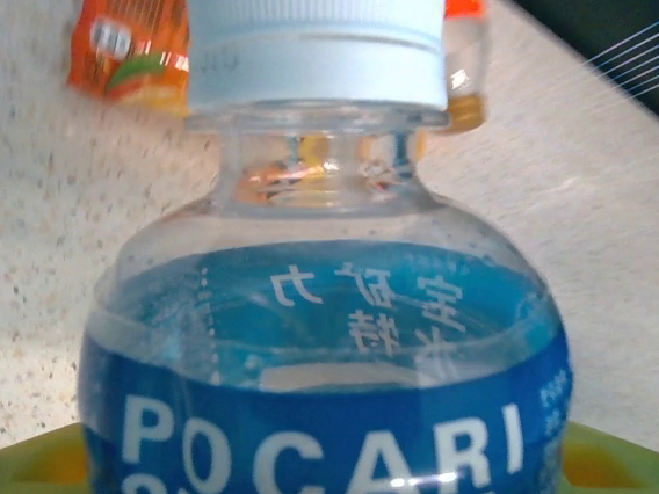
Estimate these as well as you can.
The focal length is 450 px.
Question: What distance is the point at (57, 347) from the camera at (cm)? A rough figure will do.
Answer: Estimated at 20 cm.

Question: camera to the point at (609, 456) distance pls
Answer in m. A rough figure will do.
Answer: Somewhere near 0.07 m.

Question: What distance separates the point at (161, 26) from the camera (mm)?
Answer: Maybe 195 mm.

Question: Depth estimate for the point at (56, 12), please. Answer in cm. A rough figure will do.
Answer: It's roughly 23 cm from the lens.

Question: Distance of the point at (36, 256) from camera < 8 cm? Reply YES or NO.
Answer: NO

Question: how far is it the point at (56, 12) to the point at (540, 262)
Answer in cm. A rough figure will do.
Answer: Straight line: 41 cm.

